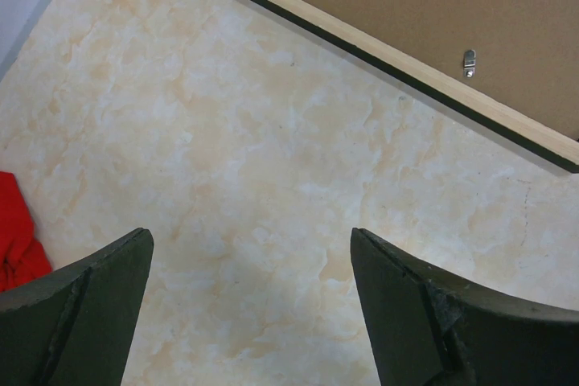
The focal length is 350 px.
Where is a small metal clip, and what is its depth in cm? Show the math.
Pixel: (470, 60)
Opposite edges: (469, 50), (469, 77)
Apparent size = 77 - 50 = 27 px
Actual size: about 2.5 cm
Distance = focal length * actual size / apparent size = 350 * 2.5 / 27 = 32.4 cm
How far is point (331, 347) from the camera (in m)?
0.323
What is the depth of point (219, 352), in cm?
35.0
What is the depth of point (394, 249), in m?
0.119
